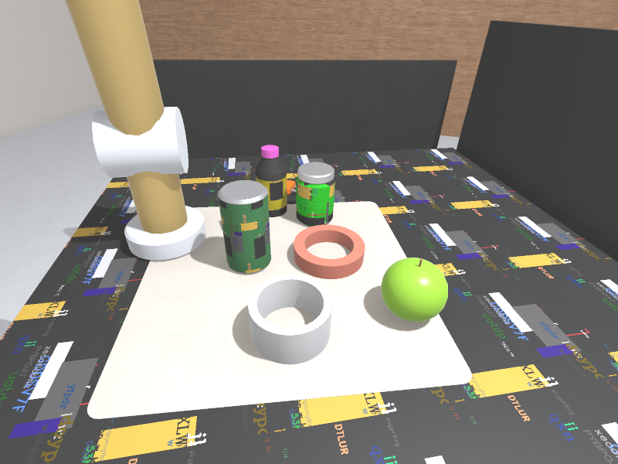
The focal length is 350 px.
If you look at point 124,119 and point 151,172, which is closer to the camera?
point 124,119

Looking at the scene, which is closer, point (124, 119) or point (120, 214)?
point (124, 119)

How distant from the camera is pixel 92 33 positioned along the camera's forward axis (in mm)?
357

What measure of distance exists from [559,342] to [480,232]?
238 millimetres

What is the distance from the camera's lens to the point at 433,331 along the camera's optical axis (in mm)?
423

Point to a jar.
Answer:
[315,193]

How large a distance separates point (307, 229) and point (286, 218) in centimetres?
8.5

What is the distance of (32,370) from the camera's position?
0.368 m

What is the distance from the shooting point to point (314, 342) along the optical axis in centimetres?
37.2

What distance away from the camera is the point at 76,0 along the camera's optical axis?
339 millimetres

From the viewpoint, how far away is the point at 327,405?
34.2 centimetres

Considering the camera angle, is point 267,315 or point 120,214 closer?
point 267,315

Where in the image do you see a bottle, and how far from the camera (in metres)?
[273, 179], 0.596 metres

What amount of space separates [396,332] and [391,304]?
0.038 m

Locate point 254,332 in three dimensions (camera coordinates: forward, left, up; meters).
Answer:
(0.381, 0.060, -0.111)

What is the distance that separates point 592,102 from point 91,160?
2.721 metres

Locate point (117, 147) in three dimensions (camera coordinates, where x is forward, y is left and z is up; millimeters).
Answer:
(435, 241, 107)

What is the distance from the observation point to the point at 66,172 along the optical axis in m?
2.235

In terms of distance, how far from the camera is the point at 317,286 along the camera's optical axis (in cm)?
41.5
